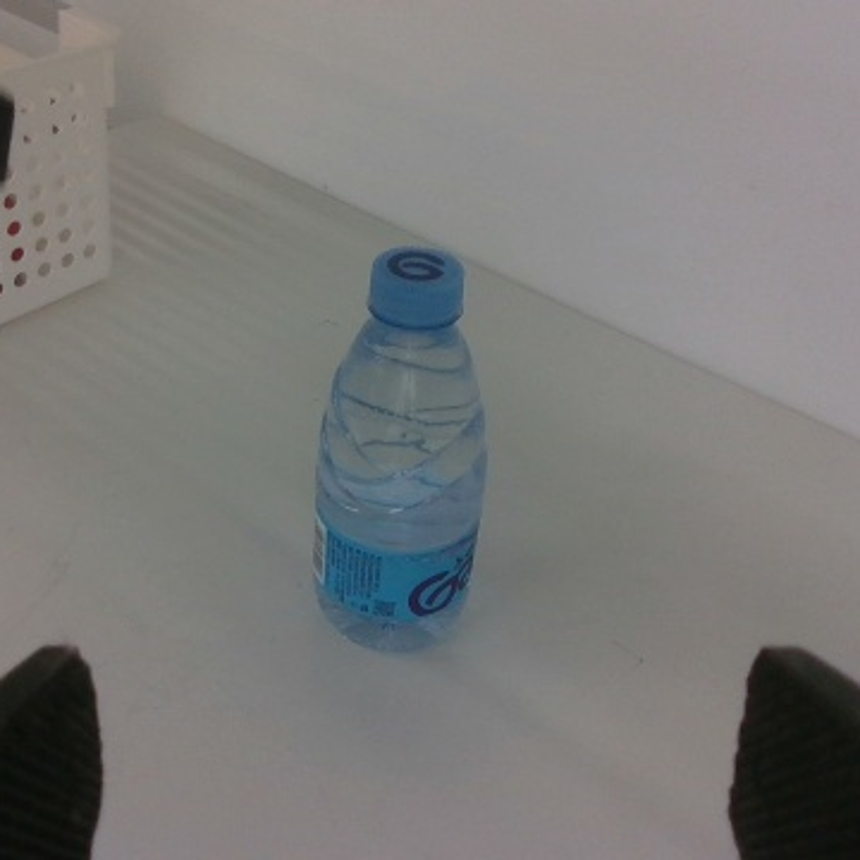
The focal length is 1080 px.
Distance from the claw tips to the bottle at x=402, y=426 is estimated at 10.0 inches.
